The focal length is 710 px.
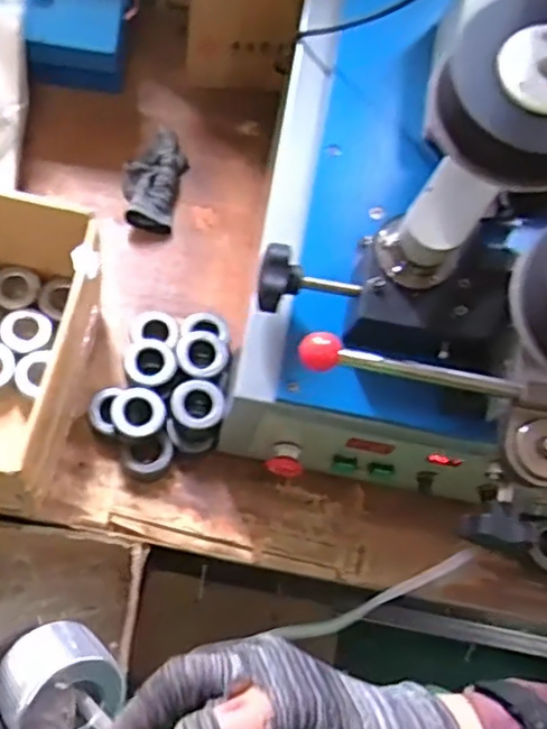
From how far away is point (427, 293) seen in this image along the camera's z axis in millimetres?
695

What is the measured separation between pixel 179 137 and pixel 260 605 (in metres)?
0.858

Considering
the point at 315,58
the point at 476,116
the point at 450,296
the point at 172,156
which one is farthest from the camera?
the point at 172,156

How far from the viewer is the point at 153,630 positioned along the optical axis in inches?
52.06

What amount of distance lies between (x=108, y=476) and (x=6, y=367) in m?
0.179

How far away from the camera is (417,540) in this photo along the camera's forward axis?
858 millimetres

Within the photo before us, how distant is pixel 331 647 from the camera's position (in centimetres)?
140.6

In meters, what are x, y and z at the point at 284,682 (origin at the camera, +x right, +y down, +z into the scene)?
(0.004, 0.143, 0.309)

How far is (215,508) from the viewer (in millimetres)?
829

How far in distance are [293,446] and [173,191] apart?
407 mm

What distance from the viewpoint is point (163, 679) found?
1.004 ft

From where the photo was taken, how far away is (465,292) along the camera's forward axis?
2.298 ft

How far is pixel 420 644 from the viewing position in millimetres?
1454

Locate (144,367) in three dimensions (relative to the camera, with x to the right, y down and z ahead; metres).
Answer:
(-0.159, 0.006, 0.839)

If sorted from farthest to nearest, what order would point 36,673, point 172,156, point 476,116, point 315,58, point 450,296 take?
point 172,156 → point 315,58 → point 450,296 → point 476,116 → point 36,673

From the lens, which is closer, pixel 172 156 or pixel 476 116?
pixel 476 116

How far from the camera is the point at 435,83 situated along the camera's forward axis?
603mm

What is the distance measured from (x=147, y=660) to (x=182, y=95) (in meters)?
1.004

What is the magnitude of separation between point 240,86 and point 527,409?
0.658 meters

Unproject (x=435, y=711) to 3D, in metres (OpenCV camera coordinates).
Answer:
(0.076, 0.169, 0.346)

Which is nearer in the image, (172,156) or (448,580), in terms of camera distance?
(448,580)

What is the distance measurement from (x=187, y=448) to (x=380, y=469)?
21.6 cm

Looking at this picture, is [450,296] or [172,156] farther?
[172,156]
